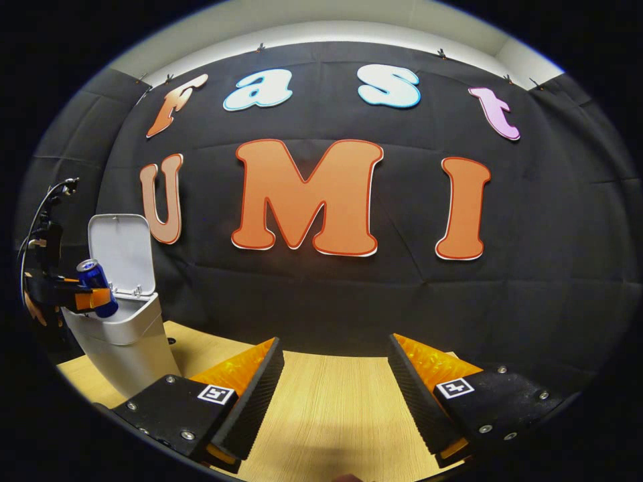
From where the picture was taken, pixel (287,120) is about 20.0 inches away.
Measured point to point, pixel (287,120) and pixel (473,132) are 22.0 inches apart.
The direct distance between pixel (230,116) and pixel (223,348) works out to 33.6 inches.
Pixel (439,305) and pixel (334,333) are 12.9 inches apart.
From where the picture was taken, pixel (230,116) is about 20.6 inches away.
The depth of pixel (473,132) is 17.6 inches.
